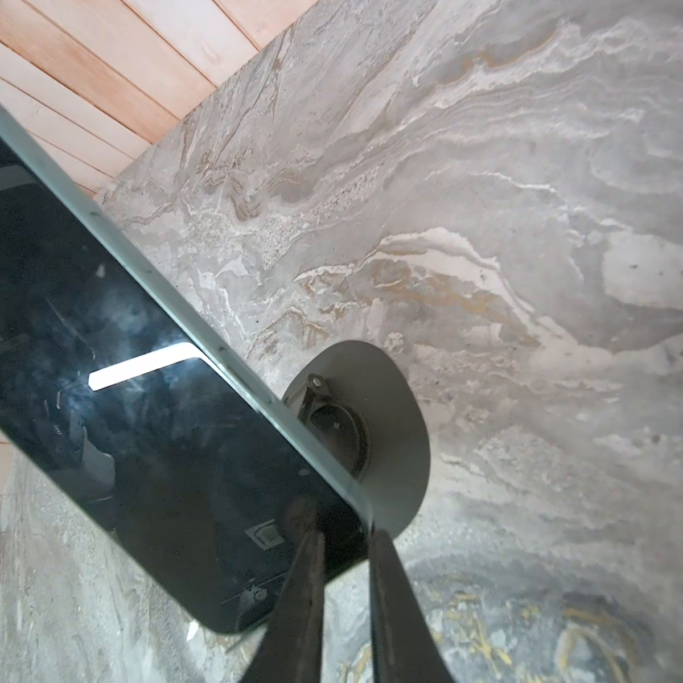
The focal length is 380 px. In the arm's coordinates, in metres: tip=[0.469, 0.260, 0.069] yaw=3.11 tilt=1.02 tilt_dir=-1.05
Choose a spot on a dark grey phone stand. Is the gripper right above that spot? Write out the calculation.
Dark grey phone stand: pixel (351, 396)
Where the gripper would land: (348, 551)
Offset right in the picture: about -0.036 m
Offset up in the picture: about 0.048 m
Picture right, in the arm's axes = (cos(yaw), sin(yaw)) = (cos(3.11), sin(3.11)) = (-1.000, 0.032)
Picture up, in the arm's axes = (-sin(yaw), cos(yaw)) = (-0.032, -1.000)
Move = offset right * picture right + offset up * picture up = -0.036 * (-1.000, 0.032) + 0.048 * (-0.032, -1.000) = (0.034, -0.049) m
Goal = tip + move = (0.469, 0.260) + (0.034, -0.049) = (0.503, 0.211) m
Distance to move = sqrt(0.034^2 + (-0.049)^2) = 0.060 m
Lined up (within 0.02 m)? 0.060 >= 0.02, so no
